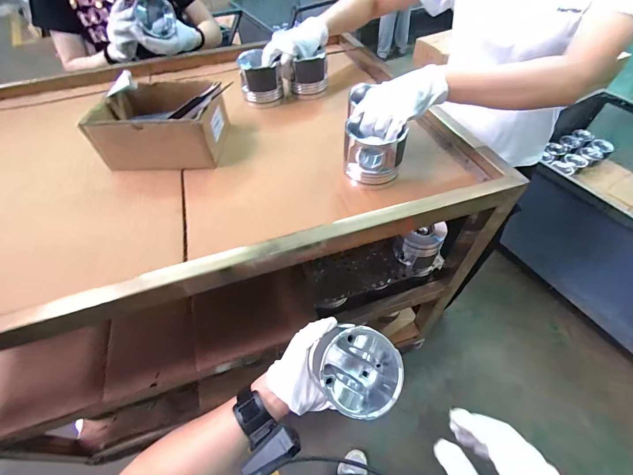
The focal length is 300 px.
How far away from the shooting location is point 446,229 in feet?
1.912

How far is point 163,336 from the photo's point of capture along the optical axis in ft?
1.850

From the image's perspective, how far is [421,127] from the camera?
1.867ft

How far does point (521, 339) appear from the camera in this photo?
127.2 centimetres

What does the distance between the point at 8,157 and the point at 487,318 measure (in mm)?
1721

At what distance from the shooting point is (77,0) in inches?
34.02

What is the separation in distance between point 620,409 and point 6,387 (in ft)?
6.555

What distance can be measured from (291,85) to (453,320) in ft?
3.915

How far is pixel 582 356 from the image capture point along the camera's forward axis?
4.376 feet

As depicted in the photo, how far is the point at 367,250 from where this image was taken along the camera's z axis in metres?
0.681

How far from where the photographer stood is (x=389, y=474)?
1171 millimetres

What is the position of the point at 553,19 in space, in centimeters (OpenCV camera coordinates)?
(41.0, -37.7, 51.5)

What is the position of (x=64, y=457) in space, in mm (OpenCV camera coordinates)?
(-591, 515, 696)

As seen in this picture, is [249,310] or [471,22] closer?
[249,310]

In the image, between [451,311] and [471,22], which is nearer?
[471,22]

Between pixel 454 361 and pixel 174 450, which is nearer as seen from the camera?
pixel 174 450

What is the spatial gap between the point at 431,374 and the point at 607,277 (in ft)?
2.660

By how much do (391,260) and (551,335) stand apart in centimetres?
110.8

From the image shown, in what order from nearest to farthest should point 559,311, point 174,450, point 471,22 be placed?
point 174,450
point 471,22
point 559,311

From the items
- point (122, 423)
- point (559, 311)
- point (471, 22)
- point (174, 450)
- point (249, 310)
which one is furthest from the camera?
point (559, 311)

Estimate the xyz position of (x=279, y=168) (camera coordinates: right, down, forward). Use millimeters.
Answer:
(-66, -122, 525)

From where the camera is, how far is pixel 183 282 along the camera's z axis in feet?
1.163

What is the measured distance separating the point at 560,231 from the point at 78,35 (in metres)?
1.899
